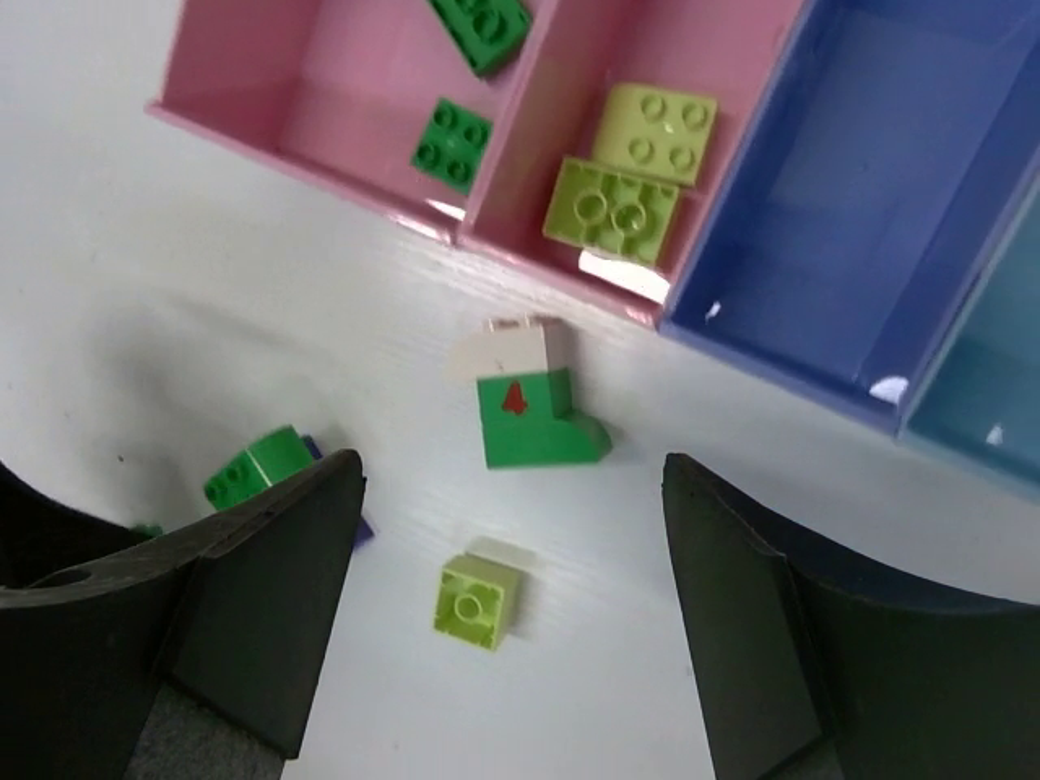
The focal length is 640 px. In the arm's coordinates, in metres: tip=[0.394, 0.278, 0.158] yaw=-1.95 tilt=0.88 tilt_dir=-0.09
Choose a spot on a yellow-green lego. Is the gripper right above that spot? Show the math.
Yellow-green lego: pixel (655, 130)
Going straight down, the gripper lands at: (627, 417)
Offset right in the image ≈ 0.015 m
Offset up in the image ≈ 0.113 m
Image right, in the arm's axes = (cos(yaw), sin(yaw)) = (cos(-1.95), sin(-1.95)) = (-0.370, -0.929)
Image up, in the arm's axes = (-sin(yaw), cos(yaw)) = (0.929, -0.370)
Move = offset right * image right + offset up * image up = 0.015 * (-0.370, -0.929) + 0.113 * (0.929, -0.370) = (0.099, -0.056) m
Target = tip + move = (0.394, 0.278) + (0.099, -0.056) = (0.493, 0.222) m
Distance to move = sqrt(0.099^2 + (-0.056)^2) = 0.114 m
Lined up (within 0.02 m)? 0.114 >= 0.02, so no
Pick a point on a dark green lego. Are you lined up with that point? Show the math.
Dark green lego: pixel (449, 153)
Going straight down, the gripper lands at: (627, 417)
Offset right in the image ≈ -0.071 m
Offset up in the image ≈ 0.113 m
Image right, in the arm's axes = (cos(yaw), sin(yaw)) = (cos(-1.95), sin(-1.95)) = (-0.370, -0.929)
Image up, in the arm's axes = (-sin(yaw), cos(yaw)) = (0.929, -0.370)
Move = offset right * image right + offset up * image up = -0.071 * (-0.370, -0.929) + 0.113 * (0.929, -0.370) = (0.131, 0.024) m
Target = tip + move = (0.394, 0.278) + (0.131, 0.024) = (0.525, 0.302) m
Distance to move = sqrt(0.131^2 + 0.024^2) = 0.133 m
Lined up (within 0.02 m)? 0.133 >= 0.02, so no
